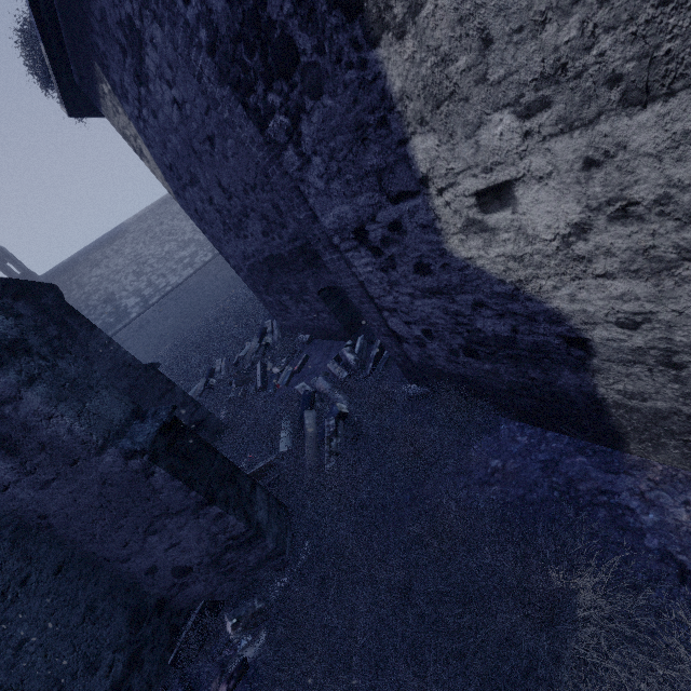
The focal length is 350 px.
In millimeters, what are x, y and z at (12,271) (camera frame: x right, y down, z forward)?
(-24614, -5465, 25531)

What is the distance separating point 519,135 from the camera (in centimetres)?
172

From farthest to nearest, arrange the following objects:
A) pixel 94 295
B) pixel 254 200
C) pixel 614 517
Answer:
pixel 94 295 → pixel 254 200 → pixel 614 517

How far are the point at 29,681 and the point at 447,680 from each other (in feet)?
10.3

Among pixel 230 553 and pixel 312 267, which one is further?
pixel 312 267

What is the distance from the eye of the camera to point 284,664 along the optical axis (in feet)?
8.86

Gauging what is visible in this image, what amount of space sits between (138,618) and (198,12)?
5309mm

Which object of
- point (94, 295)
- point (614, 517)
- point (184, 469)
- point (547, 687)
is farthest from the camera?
point (94, 295)

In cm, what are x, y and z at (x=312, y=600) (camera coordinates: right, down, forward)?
(-30, 230, 312)

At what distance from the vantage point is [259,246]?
695cm

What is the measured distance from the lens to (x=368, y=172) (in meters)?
2.59

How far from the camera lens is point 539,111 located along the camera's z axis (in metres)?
1.59

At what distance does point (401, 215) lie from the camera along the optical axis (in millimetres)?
2676

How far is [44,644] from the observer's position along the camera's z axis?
2.80 meters

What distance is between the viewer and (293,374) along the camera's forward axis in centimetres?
798

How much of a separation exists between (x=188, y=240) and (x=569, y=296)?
3016 centimetres

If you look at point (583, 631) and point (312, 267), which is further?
point (312, 267)

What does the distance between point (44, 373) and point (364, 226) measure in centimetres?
288

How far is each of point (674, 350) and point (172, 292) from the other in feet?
92.4

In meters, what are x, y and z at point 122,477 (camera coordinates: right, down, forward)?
(-1.90, 1.13, 2.95)

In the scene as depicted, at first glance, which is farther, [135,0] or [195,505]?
[135,0]

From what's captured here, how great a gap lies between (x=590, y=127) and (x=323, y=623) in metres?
3.66

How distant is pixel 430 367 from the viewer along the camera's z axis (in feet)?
13.6
